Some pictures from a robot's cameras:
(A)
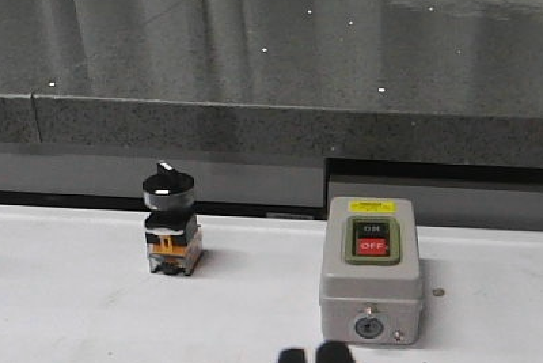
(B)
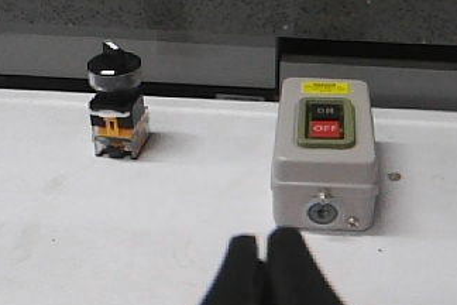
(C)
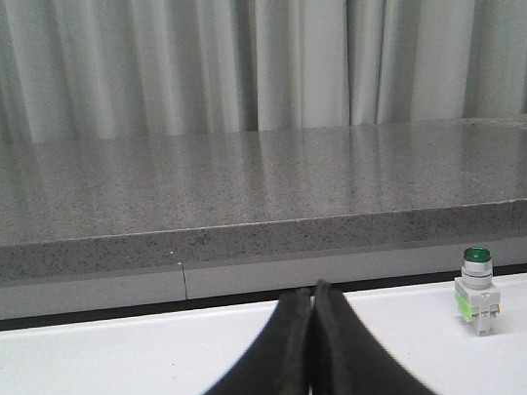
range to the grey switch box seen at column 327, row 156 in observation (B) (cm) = 38.1
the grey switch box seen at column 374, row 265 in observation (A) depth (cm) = 38.7
